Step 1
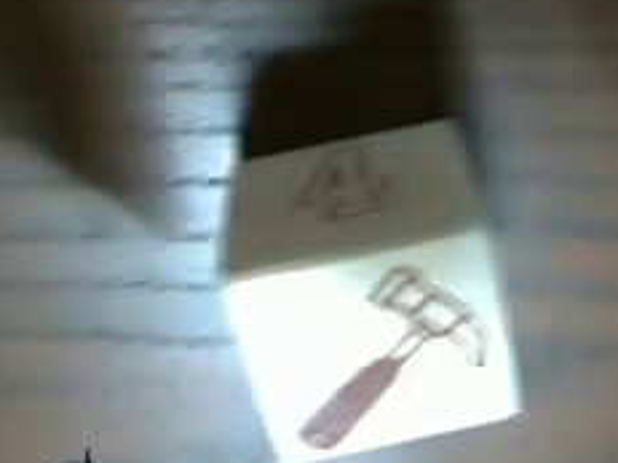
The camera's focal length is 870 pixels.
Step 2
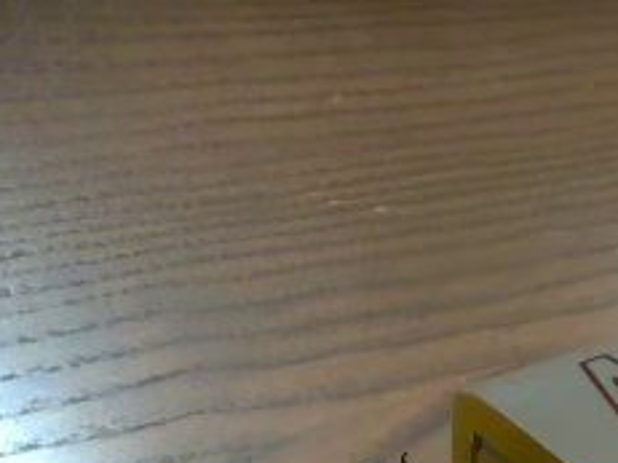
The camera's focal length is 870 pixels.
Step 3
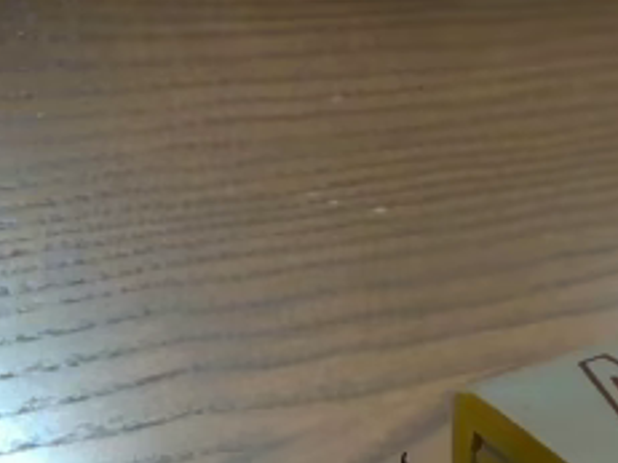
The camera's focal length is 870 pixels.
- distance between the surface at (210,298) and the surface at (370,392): 2.2 inches.
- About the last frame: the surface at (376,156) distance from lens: 8.7 inches.
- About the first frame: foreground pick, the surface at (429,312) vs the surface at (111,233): The surface at (429,312).
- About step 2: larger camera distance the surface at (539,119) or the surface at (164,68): The surface at (539,119).
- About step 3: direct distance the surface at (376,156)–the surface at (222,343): 2.4 inches.
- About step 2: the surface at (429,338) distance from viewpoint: 9.6 inches.
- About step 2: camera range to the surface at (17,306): 7.6 inches.
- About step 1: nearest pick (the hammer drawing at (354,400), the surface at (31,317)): The hammer drawing at (354,400).
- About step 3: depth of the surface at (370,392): 9.4 inches.
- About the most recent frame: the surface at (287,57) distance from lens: 8.1 inches.
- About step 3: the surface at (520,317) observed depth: 10.1 inches.
